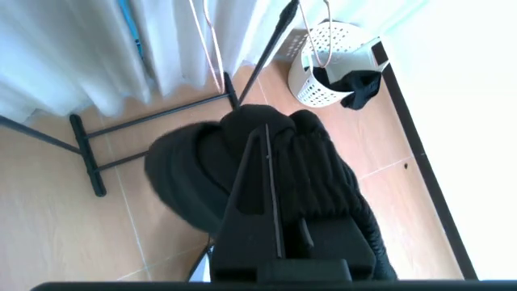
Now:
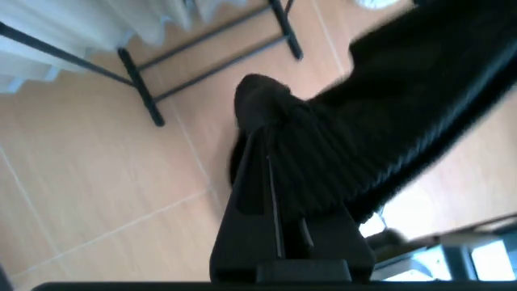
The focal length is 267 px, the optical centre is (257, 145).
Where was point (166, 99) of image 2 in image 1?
[112, 168]
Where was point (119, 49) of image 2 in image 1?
[72, 116]
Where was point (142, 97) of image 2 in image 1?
[86, 164]
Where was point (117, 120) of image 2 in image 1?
[52, 185]
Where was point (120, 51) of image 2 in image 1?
[72, 118]
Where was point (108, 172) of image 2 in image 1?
[25, 245]
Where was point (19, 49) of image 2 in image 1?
out of view
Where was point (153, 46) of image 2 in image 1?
[109, 118]
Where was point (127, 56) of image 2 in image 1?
[78, 123]
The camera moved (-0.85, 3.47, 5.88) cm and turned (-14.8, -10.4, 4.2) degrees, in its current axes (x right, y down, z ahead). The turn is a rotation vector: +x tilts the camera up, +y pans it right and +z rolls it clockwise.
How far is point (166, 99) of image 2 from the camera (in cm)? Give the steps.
Match in image 1: (112, 168)
Lens distortion: small
Corrected for the turn = (112, 168) rotated by (14.8, 10.4, -4.2) degrees = (169, 107)
Shift in y = 107 − 99 = 8 px, too small to triangulate
Depth ≈ 128.2 cm
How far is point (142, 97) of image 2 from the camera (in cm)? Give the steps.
Match in image 1: (86, 164)
Lens distortion: small
Corrected for the turn = (86, 164) rotated by (14.8, 10.4, -4.2) degrees = (146, 106)
Shift in y = 106 − 97 = 9 px, too small to triangulate
Depth ≈ 124.6 cm
